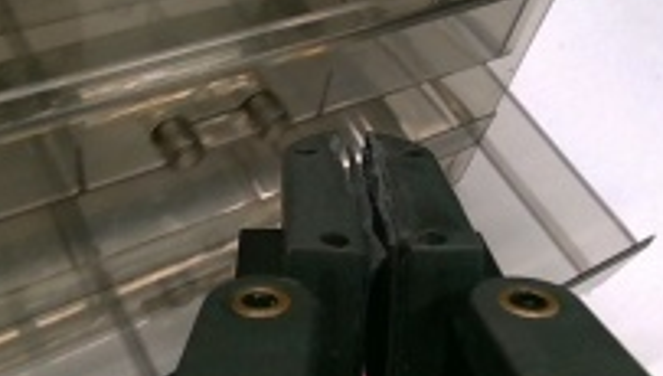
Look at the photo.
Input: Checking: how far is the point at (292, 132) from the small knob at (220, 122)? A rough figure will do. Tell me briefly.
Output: Straight-line distance, the point at (292, 132) to the small knob at (220, 122): 3 centimeters.
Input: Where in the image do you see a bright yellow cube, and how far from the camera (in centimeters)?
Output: I can't spot any bright yellow cube.
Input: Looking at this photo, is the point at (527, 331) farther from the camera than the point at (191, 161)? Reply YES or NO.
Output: NO
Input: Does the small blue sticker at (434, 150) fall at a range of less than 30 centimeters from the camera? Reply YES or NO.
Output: I don't see the small blue sticker anywhere in the frame.
